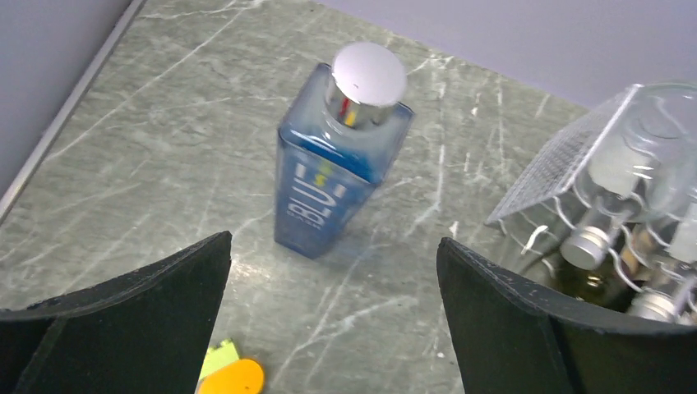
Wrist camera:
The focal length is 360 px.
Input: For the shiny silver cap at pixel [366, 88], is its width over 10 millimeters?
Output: Yes
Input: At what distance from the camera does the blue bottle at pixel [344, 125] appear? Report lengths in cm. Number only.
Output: 16.6
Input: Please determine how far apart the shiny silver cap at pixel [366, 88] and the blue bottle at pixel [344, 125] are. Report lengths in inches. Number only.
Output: 0.9
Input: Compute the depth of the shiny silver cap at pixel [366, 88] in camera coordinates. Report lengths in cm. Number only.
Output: 15.0
